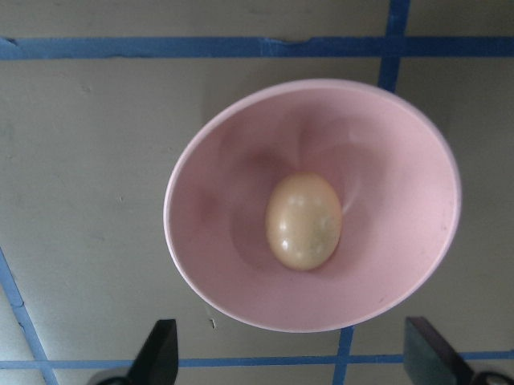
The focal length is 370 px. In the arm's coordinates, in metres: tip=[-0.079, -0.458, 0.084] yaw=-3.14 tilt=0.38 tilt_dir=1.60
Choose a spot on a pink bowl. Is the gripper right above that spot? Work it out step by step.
Pink bowl: at (210, 200)
Where the gripper would land: (280, 257)
Offset right in the image ~ -0.038 m
Offset up in the image ~ 0.030 m
Image right, in the arm's axes = (cos(yaw), sin(yaw)) = (cos(-3.14), sin(-3.14)) = (-1.000, -0.002)
Image up, in the arm's axes = (-sin(yaw), cos(yaw)) = (0.002, -1.000)
Move = offset right * image right + offset up * image up = -0.038 * (-1.000, -0.002) + 0.030 * (0.002, -1.000) = (0.038, -0.030) m
Goal = tip + move = (-0.079, -0.458) + (0.038, -0.030) = (-0.041, -0.488) m
Length of the move = sqrt(0.038**2 + (-0.030)**2) = 0.048 m
Lined up (within 0.02 m)? 0.048 >= 0.02, so no
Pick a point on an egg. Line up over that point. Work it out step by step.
Egg: at (303, 220)
Where the gripper would land: (280, 257)
Offset right in the image ~ 0.012 m
Offset up in the image ~ 0.023 m
Image right, in the arm's axes = (cos(yaw), sin(yaw)) = (cos(-3.14), sin(-3.14)) = (-1.000, -0.002)
Image up, in the arm's axes = (-sin(yaw), cos(yaw)) = (0.002, -1.000)
Move = offset right * image right + offset up * image up = 0.012 * (-1.000, -0.002) + 0.023 * (0.002, -1.000) = (-0.012, -0.023) m
Goal = tip + move = (-0.079, -0.458) + (-0.012, -0.023) = (-0.091, -0.481) m
Length of the move = sqrt((-0.012)**2 + (-0.023)**2) = 0.026 m
Lined up before the move (within 0.02 m)? 0.026 >= 0.02, so no
